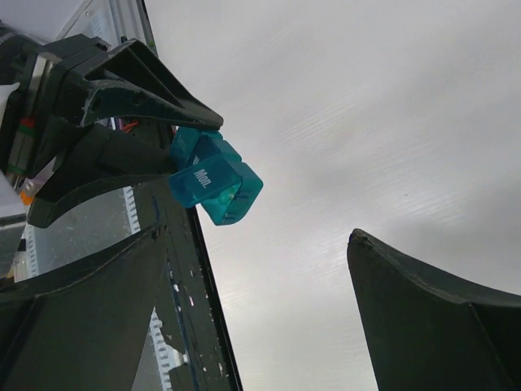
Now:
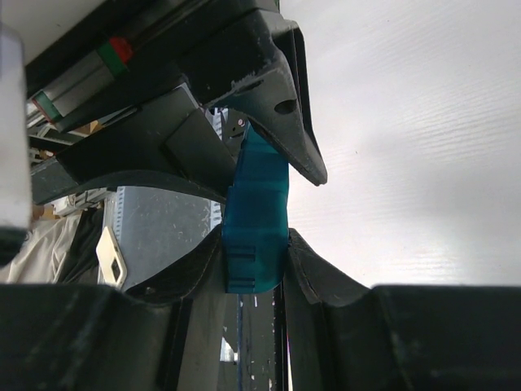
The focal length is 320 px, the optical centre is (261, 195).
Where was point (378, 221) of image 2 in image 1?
[270, 199]
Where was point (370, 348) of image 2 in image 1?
on the gripper
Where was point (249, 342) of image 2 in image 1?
[194, 339]
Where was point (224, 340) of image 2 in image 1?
[170, 348]
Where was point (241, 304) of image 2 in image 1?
[179, 308]
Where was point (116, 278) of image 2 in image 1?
hidden
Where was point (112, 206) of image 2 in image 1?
[24, 267]
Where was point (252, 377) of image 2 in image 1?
[204, 369]
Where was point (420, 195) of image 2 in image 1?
[293, 171]
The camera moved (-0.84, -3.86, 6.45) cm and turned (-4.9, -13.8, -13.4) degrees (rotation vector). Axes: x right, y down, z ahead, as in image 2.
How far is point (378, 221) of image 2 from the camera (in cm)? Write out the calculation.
Same point in image 1: (270, 199)
Lens distortion: small
Without the rotation = (270, 199) rotated by (4.9, 13.8, 13.4) degrees = (351, 183)
Parallax in y = 183 - 221 = -38 px
Pixels from centre = 183 - 195 = -12 px
Depth = (focal length · move down - pixels from centre · move ahead) / parallax = (320 · (-3.86) - (-12) · 6.45) / (-38) = (-1235.2 - (-77.4)) / (-38) = -1157.8 / (-38) = 30.5 cm
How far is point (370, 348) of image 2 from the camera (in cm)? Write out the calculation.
Same point in image 1: it moves with the camera, so can't triangulate
Depth ≈ 3.2 cm
